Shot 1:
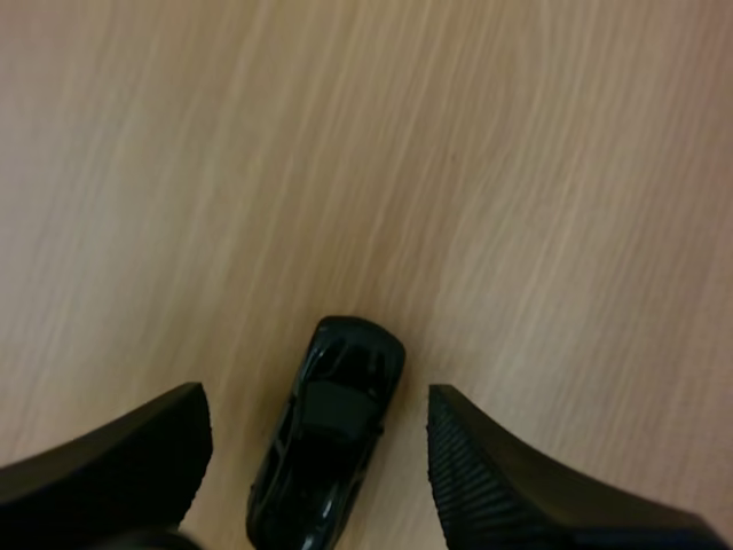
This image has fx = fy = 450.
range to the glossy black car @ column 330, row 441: 11.5 cm.
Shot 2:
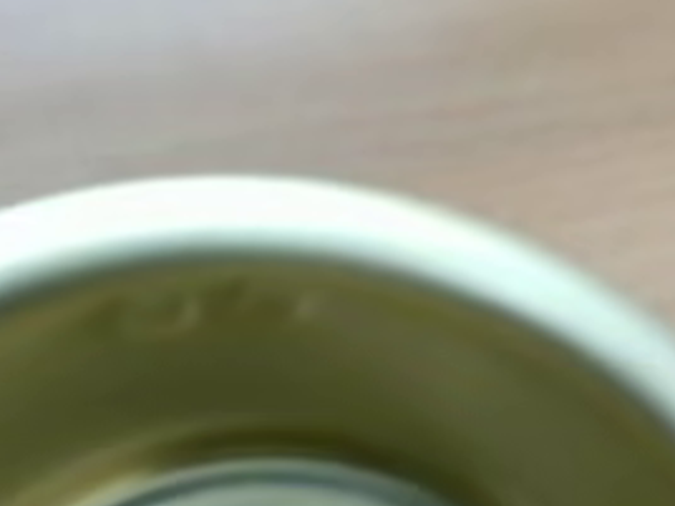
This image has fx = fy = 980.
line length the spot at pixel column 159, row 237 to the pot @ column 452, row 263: 3.7 cm.
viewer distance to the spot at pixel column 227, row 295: 13.7 cm.
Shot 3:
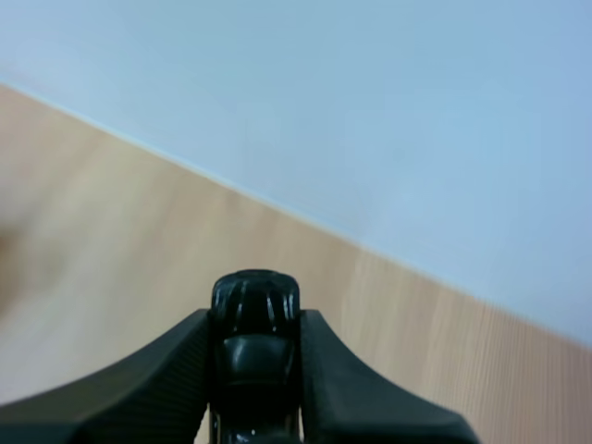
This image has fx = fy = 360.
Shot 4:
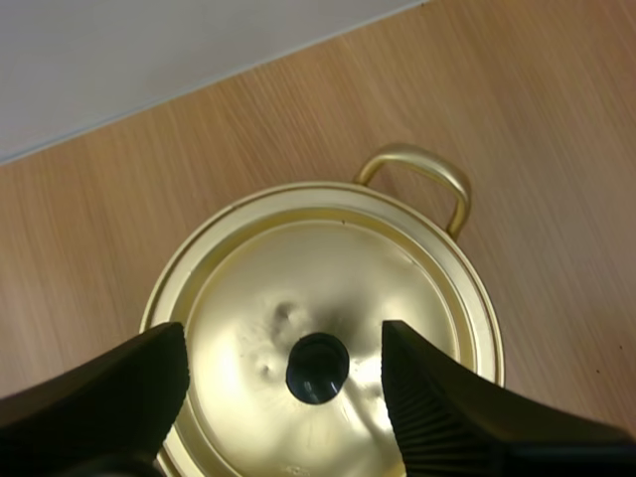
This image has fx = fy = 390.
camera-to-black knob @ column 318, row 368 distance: 15.8 cm.
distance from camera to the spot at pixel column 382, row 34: 26.6 cm.
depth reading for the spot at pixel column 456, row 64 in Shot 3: 16.3 cm.
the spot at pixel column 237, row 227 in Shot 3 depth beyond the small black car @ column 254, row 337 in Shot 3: 22.9 cm.
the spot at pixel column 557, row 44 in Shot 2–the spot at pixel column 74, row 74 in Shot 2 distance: 10.7 cm.
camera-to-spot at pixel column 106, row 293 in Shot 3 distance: 28.6 cm.
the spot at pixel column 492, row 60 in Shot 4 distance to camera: 26.0 cm.
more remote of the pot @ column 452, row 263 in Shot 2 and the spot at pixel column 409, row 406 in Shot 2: The spot at pixel column 409, row 406 in Shot 2.
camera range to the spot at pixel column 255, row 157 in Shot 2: 21.3 cm.
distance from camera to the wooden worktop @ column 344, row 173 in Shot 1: 13.5 cm.
